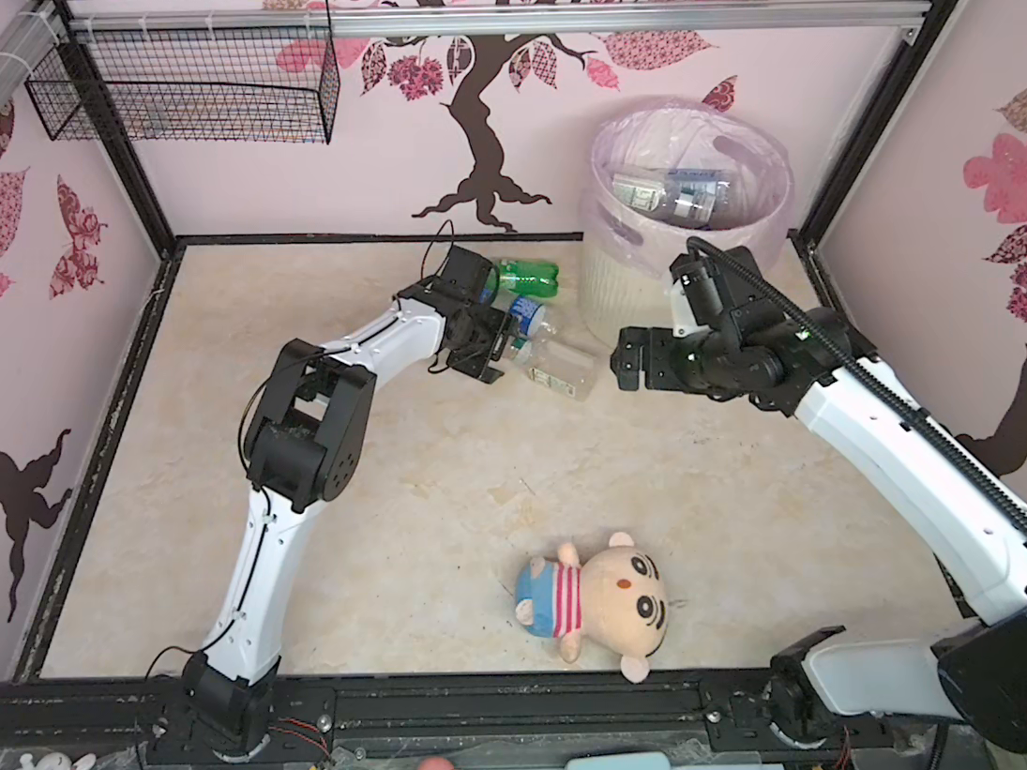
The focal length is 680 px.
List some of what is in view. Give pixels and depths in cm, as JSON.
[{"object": "black wire basket", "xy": [174, 63], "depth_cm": 95.1}, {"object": "black base rail", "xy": [469, 752], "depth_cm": 73.6}, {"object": "cartoon boy plush doll", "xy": [613, 601], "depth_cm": 76.3}, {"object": "teal eraser block", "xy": [648, 766], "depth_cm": 69.3}]
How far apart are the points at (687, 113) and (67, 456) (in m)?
1.020
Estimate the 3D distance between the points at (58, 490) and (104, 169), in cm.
49.1
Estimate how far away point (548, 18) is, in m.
0.955
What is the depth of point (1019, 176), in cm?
81.8
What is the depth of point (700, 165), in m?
1.040
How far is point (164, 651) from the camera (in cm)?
72.6
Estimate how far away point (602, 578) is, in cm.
76.9
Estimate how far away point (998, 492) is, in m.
0.446
